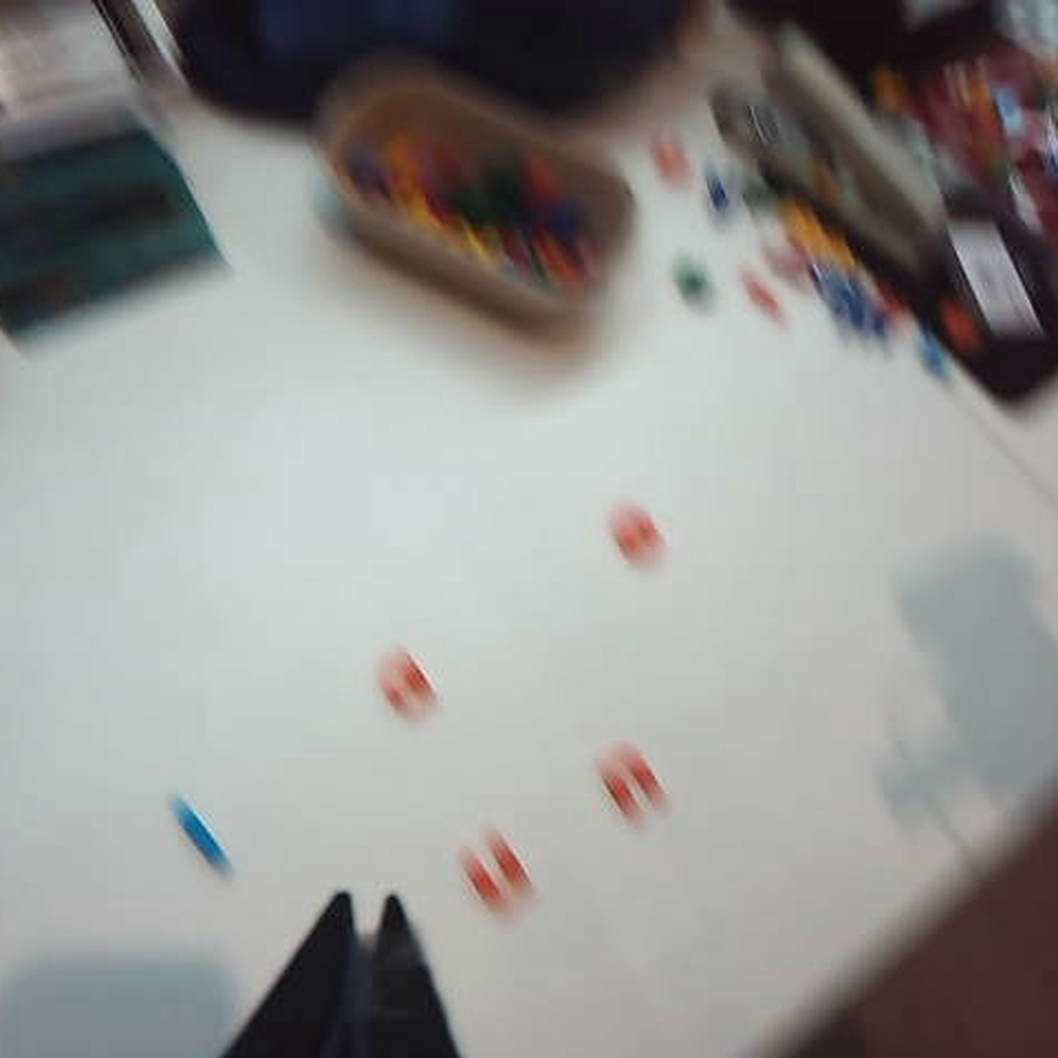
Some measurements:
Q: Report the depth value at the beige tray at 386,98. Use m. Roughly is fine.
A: around 0.61 m
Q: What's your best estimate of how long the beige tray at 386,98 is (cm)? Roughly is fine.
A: around 19 cm
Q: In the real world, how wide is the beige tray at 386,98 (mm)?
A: around 118 mm
